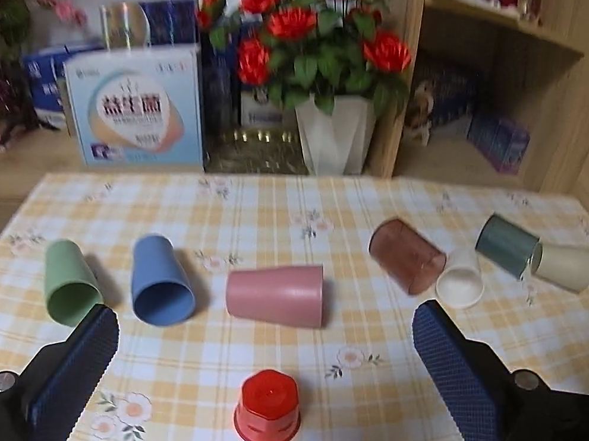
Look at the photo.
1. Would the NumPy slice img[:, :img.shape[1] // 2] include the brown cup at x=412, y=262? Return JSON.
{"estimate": "no"}
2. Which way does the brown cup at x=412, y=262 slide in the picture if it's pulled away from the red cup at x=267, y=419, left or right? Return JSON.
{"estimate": "right"}
